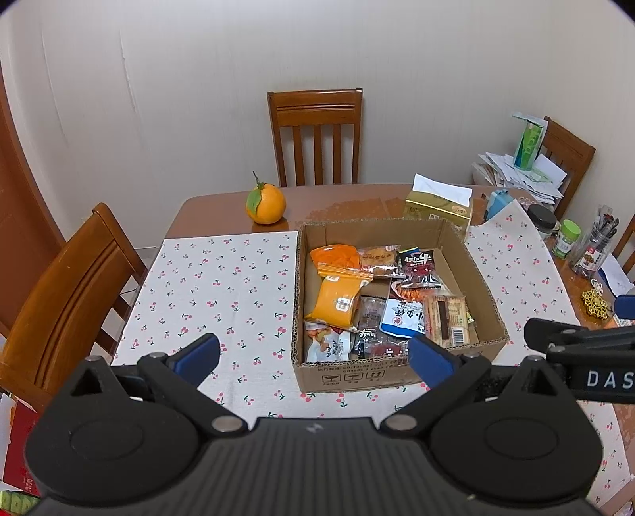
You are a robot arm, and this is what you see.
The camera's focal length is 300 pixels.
From the viewpoint of this shot, is the surface at 375,120 under 300 cm away?
yes
Quick one: depth of the surface at 426,131? Answer in a sentence.
The surface at 426,131 is at a depth of 120.6 cm.
How far is it from the surface at 418,254 over to the surface at 130,139? Answer in a sentence.
A straight line from the surface at 418,254 to the surface at 130,139 would be 141.8 cm long.
From where this photo was taken, how far away is the surface at 130,139? Answer in a sentence.
The distance from the camera to the surface at 130,139 is 115.6 cm.
Estimate the distance that separates the surface at 426,131 and the surface at 482,125. Answer in a sentence.
The surface at 426,131 and the surface at 482,125 are 31.3 cm apart.
From this vantage point, how far off is the surface at 482,125? Answer in a sentence.
The surface at 482,125 has a depth from the camera of 115.7 cm.
The surface at 356,201: less than 150 cm from camera?
yes
